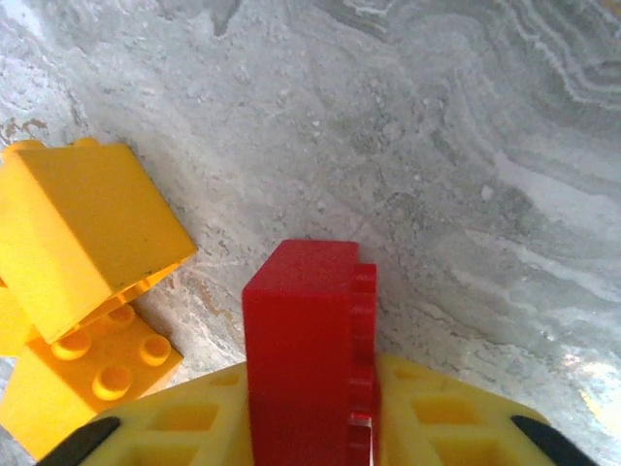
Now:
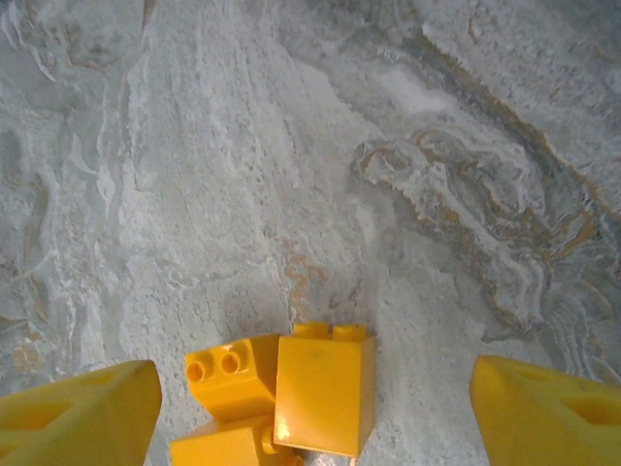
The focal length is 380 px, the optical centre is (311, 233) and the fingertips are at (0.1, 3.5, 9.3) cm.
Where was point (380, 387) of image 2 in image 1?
[171, 195]
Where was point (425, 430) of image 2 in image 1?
[241, 205]
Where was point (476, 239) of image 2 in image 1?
out of view
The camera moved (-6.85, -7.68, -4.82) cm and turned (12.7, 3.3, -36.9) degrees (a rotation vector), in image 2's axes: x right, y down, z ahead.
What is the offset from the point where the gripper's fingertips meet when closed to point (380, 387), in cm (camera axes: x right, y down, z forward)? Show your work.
In image 1: (171, 195)
Lens distortion: small
Corrected for the turn = (171, 195) rotated by (-12.7, -3.3, 36.9) degrees = (176, 190)
Shift in x = 176 − 380 = -204 px
Pixels from centre = 176 − 311 = -135 px
Depth = (focal length × move right − pixels from centre × move ahead) / shift = (380 × (-6.85) − (-135) × (-4.82)) / (-204) = (-2603 − 650.7) / (-204) = -3253.7 / (-204) = 15.9 cm
Right of the camera = (x − centre x) × depth / focal length = (380 − 311) × 15.9 / 380 = 2.9 cm
Down from the camera = (y − centre y) × depth / focal length = (387 − 233) × 15.9 / 380 = 6.4 cm
Offset = (right, down, depth) − fingertips = (2.9, 6.4, 15.9) − (0.1, 3.5, 9.3) = (2.8, 2.9, 6.6) cm
Would closing now pinch that exact spot? no
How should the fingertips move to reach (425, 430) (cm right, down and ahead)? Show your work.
In image 1: (241, 205)
Lens distortion: small
Corrected for the turn = (241, 205) rotated by (-12.7, -3.3, 36.9) degrees = (225, 240)
Shift in x = 225 − 425 = -200 px
Pixels from centre = 225 − 311 = -86 px
Depth = (focal length × move right − pixels from centre × move ahead) / shift = (380 × (-6.85) − (-86) × (-4.82)) / (-200) = (-2603 − 414.52) / (-200) = -3017.52 / (-200) = 15.1 cm
Right of the camera = (x − centre x) × depth / focal length = (425 − 311) × 15.1 / 380 = 4.5 cm
Down from the camera = (y − centre y) × depth / focal length = (430 − 233) × 15.1 / 380 = 7.8 cm
Offset = (right, down, depth) − fingertips = (4.5, 7.8, 15.1) − (0.1, 3.5, 9.3) = (4.4, 4.3, 5.8) cm
Would closing now pinch that exact spot? no
